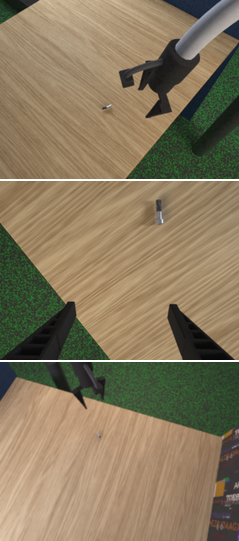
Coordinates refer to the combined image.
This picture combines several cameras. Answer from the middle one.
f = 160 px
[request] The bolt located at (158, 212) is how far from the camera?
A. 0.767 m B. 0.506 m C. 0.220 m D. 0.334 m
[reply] C
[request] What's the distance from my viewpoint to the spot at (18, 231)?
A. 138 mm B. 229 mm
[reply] B
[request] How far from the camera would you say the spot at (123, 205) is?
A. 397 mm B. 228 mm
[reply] B
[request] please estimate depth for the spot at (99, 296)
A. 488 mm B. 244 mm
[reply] B
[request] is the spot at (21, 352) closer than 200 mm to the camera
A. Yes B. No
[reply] A
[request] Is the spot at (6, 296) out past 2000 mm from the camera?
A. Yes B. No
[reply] B
